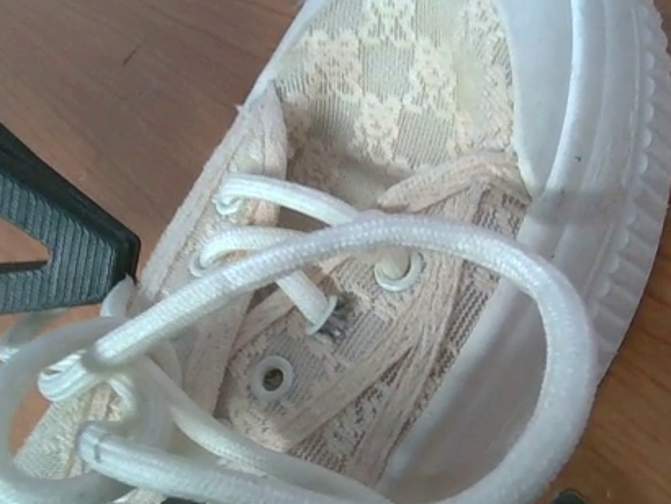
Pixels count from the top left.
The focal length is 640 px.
Q: Which object, pixel (56,27) or pixel (627,69), has more distance to the camera?
A: pixel (56,27)
Q: Is pixel (133,305) at a shallower depth than pixel (216,385)?
A: nope
Q: camera to pixel (449,406) distance pls
Answer in mm.
A: 105 millimetres
